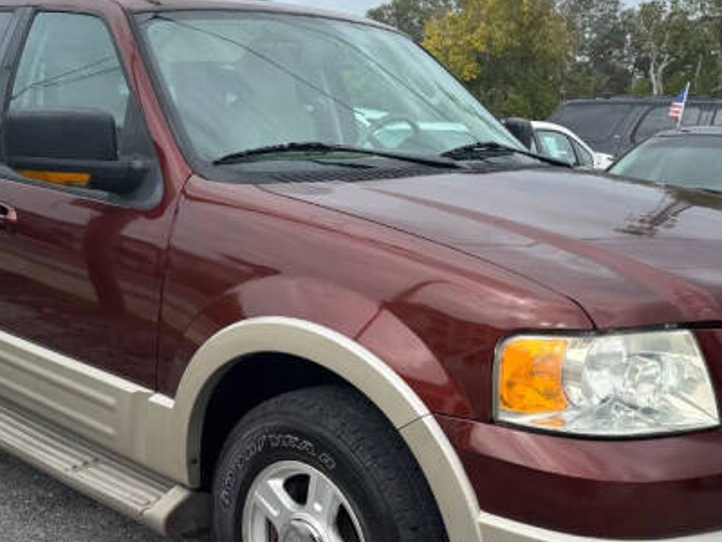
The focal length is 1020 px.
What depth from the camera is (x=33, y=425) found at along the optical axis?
3.44 metres

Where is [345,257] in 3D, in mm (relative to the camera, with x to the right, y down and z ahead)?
(-36, -30, 2402)

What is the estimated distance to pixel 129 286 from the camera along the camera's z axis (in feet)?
9.53

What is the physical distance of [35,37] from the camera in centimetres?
357

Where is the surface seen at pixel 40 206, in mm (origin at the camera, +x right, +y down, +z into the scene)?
(-1004, -199, 3217)

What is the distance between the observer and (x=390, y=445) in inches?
90.6

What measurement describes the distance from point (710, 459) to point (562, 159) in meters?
1.91

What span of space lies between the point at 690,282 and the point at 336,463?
0.88m

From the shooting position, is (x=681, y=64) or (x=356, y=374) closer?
(x=356, y=374)

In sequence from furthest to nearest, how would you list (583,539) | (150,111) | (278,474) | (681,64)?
1. (681,64)
2. (150,111)
3. (278,474)
4. (583,539)

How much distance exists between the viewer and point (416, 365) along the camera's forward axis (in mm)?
2220

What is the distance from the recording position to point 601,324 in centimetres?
210

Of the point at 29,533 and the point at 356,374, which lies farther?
the point at 29,533

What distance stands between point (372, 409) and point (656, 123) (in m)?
12.8

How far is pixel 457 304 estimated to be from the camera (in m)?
2.19

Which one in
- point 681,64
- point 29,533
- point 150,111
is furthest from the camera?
point 681,64

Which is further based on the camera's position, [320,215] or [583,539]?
[320,215]

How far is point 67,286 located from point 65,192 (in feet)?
0.95

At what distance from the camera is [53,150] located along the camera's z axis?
2740mm

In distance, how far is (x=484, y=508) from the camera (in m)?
2.14

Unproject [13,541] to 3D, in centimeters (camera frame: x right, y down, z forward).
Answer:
(-120, 93, 348)

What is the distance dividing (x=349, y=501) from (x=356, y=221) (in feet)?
2.19

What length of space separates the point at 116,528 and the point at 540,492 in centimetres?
203
